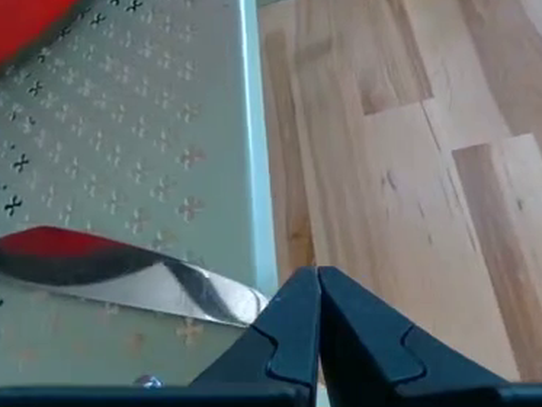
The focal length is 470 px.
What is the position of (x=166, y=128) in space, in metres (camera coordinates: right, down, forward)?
(-0.031, -0.022, 0.141)

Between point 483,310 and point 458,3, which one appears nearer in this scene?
point 483,310

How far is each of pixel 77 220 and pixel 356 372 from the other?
9.8 cm

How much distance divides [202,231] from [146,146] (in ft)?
0.120

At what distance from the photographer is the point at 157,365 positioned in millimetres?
111

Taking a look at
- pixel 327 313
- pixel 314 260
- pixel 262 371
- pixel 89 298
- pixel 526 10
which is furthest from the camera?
pixel 526 10

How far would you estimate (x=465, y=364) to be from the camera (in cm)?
6.3

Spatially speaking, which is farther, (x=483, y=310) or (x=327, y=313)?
(x=483, y=310)

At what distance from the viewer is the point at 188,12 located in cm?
15.9

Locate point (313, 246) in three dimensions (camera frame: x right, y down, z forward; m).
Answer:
(0.025, 0.025, 0.275)

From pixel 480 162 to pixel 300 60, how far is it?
0.146 m

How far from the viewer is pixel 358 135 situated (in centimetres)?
29.6

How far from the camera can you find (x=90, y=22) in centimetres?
17.4

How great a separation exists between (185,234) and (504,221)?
19.0 centimetres

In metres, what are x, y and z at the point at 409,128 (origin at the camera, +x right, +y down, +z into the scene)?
(0.084, -0.046, 0.286)

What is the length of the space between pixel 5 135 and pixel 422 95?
0.231m

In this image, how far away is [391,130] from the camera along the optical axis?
0.290 metres

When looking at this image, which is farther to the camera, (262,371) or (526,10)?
(526,10)

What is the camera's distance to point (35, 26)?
16.0 centimetres

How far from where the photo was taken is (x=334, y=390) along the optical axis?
0.281 ft

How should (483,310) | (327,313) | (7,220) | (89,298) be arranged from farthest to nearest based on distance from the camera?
(483,310) → (7,220) → (89,298) → (327,313)

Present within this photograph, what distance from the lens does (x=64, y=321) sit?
124 millimetres

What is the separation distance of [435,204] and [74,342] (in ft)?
0.664
